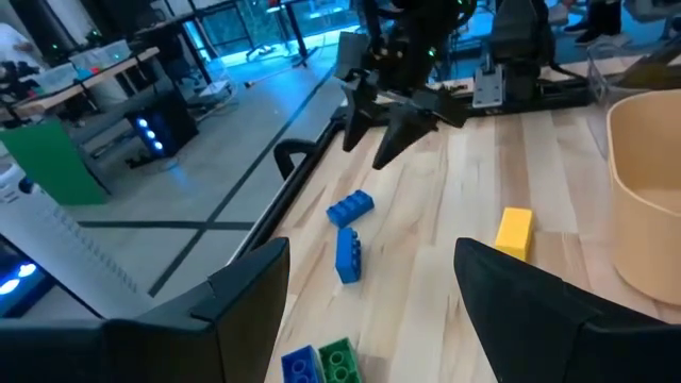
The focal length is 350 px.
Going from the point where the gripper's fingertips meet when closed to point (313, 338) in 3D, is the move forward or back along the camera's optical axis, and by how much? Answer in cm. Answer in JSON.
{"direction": "forward", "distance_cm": 26.4}

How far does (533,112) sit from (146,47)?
416.4 centimetres

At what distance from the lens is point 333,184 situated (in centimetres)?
60.3

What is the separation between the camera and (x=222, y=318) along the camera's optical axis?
6.0cm

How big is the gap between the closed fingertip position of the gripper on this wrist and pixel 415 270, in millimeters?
314

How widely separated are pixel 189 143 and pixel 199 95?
1.225 metres

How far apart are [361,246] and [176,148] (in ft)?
12.176

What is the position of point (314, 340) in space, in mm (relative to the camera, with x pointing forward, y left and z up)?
(371, 31, -158)

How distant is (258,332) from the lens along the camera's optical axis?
7.7 cm

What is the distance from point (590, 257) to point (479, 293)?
0.347 m

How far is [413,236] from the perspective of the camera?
17.77 inches

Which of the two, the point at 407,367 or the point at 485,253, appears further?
the point at 407,367

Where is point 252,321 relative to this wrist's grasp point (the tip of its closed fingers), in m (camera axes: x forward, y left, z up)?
(-0.036, 0.029, -0.008)

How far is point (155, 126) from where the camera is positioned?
3495mm

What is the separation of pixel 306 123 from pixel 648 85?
2.902m

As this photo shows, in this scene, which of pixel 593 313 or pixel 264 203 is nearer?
pixel 593 313

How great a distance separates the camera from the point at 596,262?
34.9 cm

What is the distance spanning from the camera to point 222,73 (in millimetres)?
5269

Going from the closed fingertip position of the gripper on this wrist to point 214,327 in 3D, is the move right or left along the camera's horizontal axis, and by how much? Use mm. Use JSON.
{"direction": "left", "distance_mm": 32}

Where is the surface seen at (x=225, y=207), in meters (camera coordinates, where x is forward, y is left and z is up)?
(2.468, 0.847, -0.095)

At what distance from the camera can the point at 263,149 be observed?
3.082 m

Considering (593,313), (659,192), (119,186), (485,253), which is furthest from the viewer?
(119,186)

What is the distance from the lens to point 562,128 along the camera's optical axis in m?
0.544

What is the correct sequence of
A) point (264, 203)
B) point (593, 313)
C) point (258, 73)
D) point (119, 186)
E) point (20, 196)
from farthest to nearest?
point (258, 73) → point (119, 186) → point (264, 203) → point (20, 196) → point (593, 313)

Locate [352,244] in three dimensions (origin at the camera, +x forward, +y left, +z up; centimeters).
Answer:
(42.8, -1.2, -6.1)

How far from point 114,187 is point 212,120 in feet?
4.414

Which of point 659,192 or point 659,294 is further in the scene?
point 659,192
